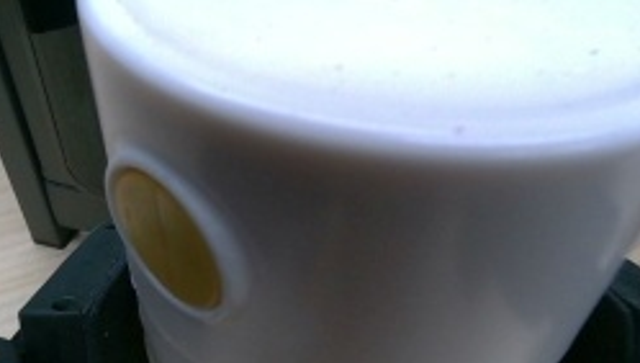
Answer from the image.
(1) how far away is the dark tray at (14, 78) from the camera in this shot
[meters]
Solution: From the lens, the dark tray at (14, 78) is about 0.138 meters away.
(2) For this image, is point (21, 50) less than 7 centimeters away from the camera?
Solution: Nope.
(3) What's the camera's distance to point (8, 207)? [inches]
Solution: Seen from the camera, point (8, 207) lies at a depth of 7.8 inches.
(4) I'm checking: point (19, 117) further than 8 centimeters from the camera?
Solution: Yep.
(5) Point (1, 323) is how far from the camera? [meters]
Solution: Looking through the camera, point (1, 323) is about 0.160 meters away.
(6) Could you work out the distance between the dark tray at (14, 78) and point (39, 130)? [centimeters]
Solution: Taking depth into account, the dark tray at (14, 78) and point (39, 130) are 1.7 centimeters apart.
